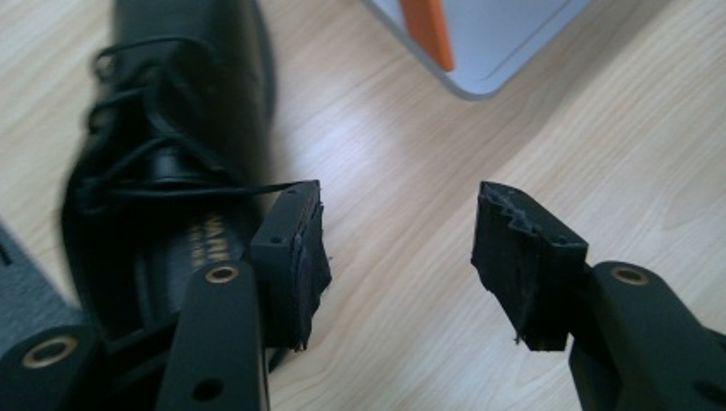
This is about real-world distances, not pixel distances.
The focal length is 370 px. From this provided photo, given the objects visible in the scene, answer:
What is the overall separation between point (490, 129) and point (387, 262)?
0.382ft

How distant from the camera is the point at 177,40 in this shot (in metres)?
0.160

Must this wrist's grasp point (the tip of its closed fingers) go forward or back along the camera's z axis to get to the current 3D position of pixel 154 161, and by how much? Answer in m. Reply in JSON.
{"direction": "forward", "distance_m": 0.033}

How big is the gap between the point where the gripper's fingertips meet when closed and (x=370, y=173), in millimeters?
138

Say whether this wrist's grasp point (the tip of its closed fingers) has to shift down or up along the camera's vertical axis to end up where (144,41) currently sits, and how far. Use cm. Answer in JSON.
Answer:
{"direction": "up", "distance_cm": 7.3}

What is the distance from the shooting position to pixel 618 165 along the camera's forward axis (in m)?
0.260

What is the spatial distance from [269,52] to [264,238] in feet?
0.701

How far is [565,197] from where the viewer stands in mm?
255

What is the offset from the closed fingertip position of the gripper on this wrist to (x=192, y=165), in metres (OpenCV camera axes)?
(-0.077, -0.018, 0.035)

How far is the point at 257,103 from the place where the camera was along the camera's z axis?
0.189 m

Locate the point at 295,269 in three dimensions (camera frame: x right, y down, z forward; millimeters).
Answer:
(-14, 13, 77)

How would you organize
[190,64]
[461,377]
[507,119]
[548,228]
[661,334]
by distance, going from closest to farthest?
[661,334] → [548,228] → [190,64] → [461,377] → [507,119]

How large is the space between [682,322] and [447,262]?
187 millimetres

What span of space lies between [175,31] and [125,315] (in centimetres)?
13.1

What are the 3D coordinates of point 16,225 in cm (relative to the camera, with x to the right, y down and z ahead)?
(-22.0, 1.2, 23.4)

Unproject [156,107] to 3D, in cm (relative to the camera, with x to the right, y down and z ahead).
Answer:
(-7.8, -3.7, 13.9)

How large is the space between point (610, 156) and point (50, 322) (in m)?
1.192

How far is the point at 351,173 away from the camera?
24.6cm

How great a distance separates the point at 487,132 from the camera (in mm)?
256

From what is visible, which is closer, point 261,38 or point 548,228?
point 548,228

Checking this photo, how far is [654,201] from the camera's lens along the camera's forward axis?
0.258m

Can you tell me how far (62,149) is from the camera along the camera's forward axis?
0.240 metres

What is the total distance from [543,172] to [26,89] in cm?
35.0

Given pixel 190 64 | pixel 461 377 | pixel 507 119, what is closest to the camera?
pixel 190 64

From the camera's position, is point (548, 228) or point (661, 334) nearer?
point (661, 334)

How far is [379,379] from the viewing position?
23.4cm

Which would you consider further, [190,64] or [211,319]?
[190,64]
